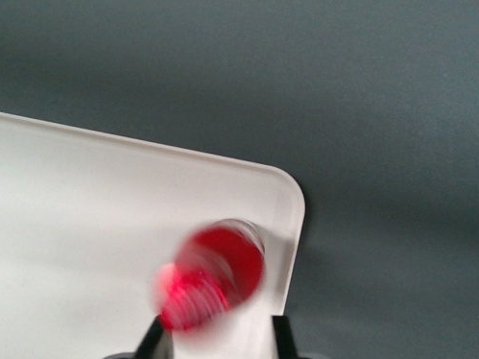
Question: Determine whether the tray at (53, 245) is positioned to the right of the gripper in the frame. Reply YES or NO.
Answer: NO

Question: sideways + vertical offset from gripper axis to the bottle at (212, 278)
Tell me briefly.
Answer: Adjust 0.0cm to the left and 2.8cm up.

Question: Is the tray at (53, 245) beyond where the jaws end up after a 36cm advance along their pointing direction? Reply YES or NO.
Answer: NO

